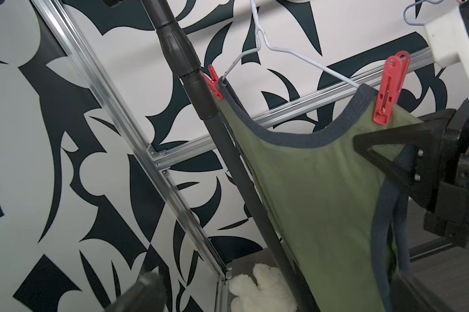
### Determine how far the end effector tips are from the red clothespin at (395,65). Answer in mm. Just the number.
181

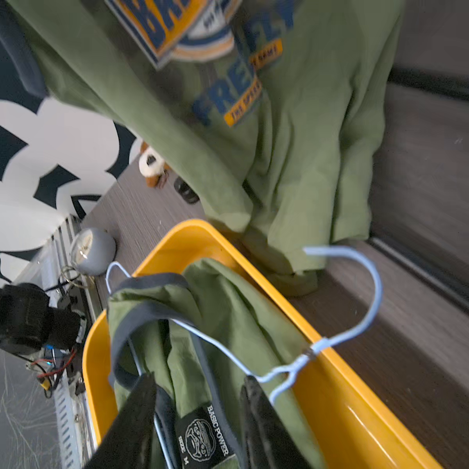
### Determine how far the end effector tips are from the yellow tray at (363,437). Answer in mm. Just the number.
212

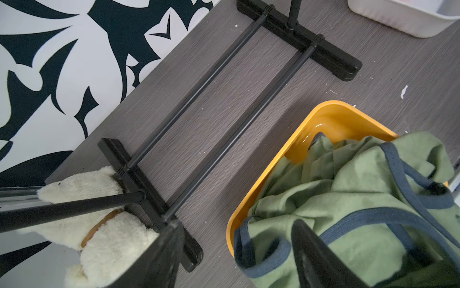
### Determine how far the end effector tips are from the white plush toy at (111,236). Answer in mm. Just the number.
368

